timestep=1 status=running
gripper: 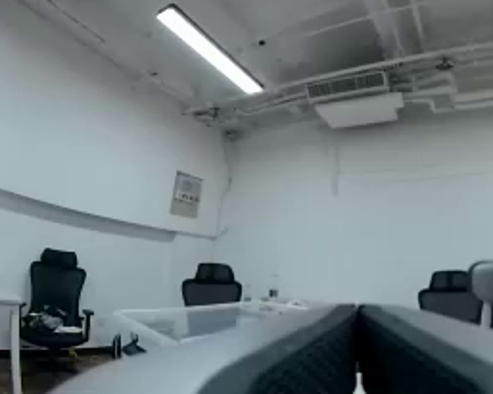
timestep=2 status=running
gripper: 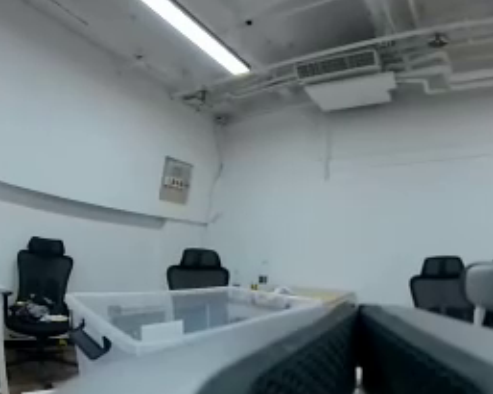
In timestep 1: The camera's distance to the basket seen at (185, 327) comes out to 3.3 ft.
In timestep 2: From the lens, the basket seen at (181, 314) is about 3.4 ft away.
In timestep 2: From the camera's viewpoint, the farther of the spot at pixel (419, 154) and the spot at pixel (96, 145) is the spot at pixel (96, 145).
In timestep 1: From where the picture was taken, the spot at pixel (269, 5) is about 7.9 ft away.
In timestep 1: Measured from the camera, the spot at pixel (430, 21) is 7.0 ft away.
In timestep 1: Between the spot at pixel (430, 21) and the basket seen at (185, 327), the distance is 10.3 ft.
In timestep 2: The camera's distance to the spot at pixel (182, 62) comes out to 11.1 ft.
